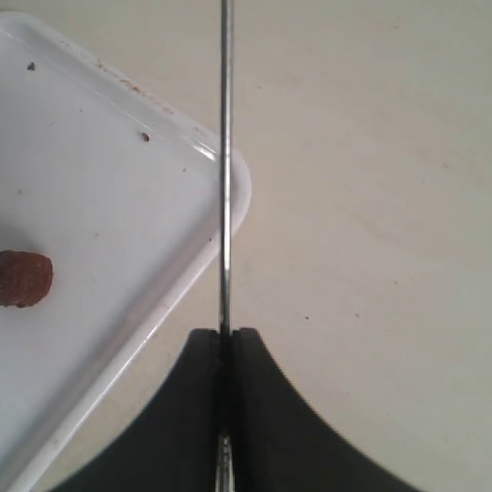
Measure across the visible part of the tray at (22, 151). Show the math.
Real size ≈ 20.7 cm
Opposite edges: (55, 32), (55, 455)
Size in the image = 455 - 32 = 423 px
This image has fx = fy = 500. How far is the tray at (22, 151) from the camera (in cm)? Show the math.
Distance from the camera = focal length × real size / size in the image = 500 × 20.7 / 423 = 24.5 cm
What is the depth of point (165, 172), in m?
0.244
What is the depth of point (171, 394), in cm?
8.6
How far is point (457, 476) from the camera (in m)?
0.189
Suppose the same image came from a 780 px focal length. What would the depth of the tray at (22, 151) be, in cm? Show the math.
Distance from the camera = focal length × real size / size in the image = 780 × 20.7 / 423 = 38.2 cm
